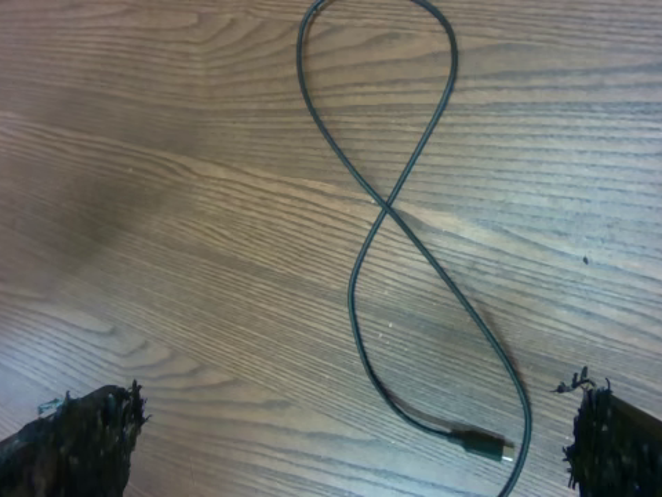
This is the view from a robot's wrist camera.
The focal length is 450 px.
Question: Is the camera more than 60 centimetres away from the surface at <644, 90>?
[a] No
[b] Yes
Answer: [a]

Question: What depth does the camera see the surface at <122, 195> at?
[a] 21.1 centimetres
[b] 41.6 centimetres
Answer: [b]

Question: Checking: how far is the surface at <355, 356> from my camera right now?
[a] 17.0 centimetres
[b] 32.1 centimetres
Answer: [b]

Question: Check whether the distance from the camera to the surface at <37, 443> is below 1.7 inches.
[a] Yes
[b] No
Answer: [b]

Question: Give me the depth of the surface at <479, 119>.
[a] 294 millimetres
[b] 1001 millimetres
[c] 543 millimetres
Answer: [a]

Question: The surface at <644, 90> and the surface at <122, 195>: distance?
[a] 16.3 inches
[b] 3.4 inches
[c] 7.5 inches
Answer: [a]

